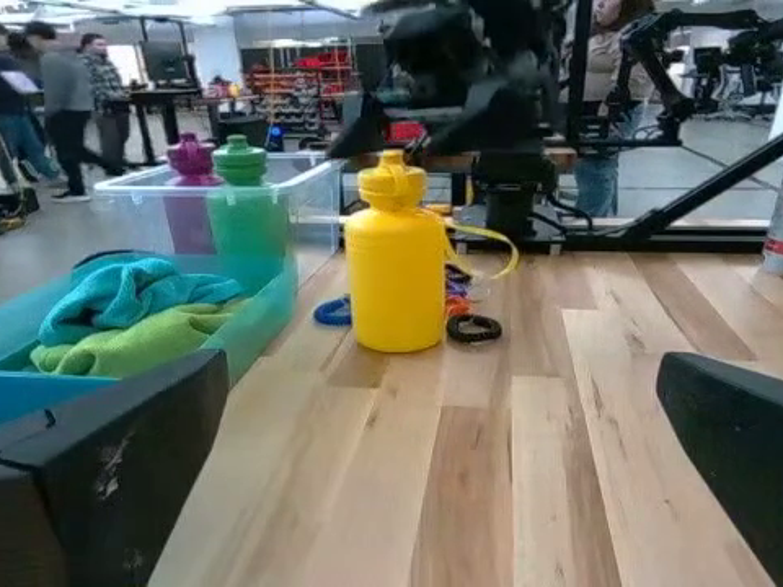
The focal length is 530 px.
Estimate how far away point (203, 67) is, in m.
3.487
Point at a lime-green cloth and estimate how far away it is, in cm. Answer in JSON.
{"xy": [116, 353], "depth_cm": 39.6}
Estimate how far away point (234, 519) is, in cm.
32.0
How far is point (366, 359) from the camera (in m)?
0.494
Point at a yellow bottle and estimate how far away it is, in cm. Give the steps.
Pixel: (392, 233)
Edge pixels: (395, 150), (395, 351)
Size in the image = 351 - 150 = 201 px
Physical size ≈ 18.1 cm
Distance = focal length * physical size / size in the image = 530 * 18.1 / 201 = 47.7 cm
